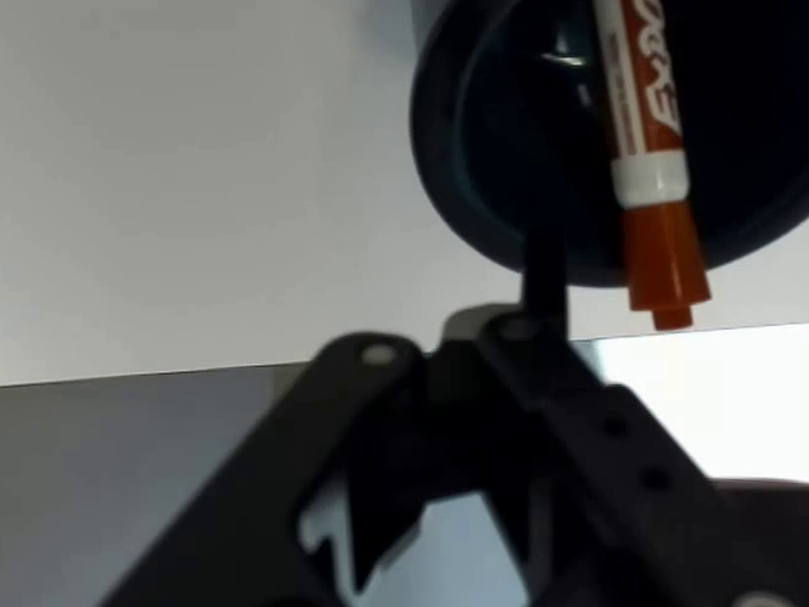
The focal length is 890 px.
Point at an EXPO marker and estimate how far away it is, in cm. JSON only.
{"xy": [646, 108], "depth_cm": 18.9}
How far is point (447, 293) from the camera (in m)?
0.33
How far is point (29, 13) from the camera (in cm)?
23.0
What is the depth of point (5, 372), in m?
0.32
